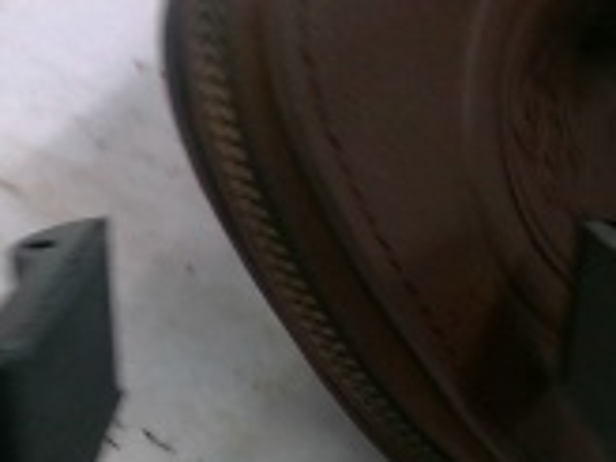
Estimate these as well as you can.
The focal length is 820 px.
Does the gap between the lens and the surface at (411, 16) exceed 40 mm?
Yes

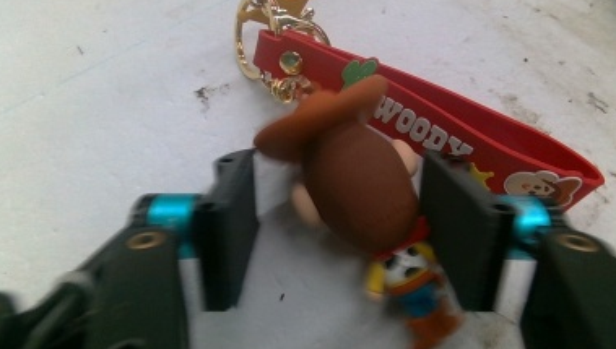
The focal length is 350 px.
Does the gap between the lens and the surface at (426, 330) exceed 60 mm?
Yes

